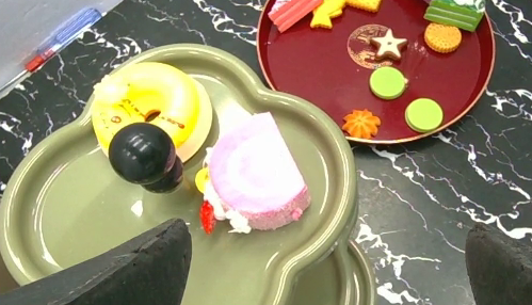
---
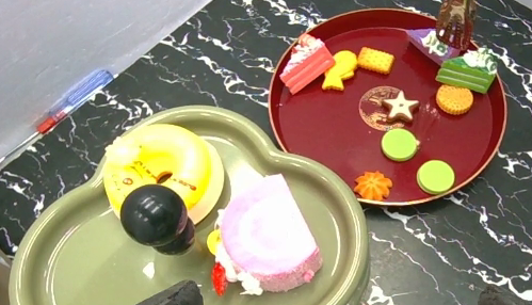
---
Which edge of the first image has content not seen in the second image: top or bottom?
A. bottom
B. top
A
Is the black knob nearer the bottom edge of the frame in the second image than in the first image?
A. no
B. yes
B
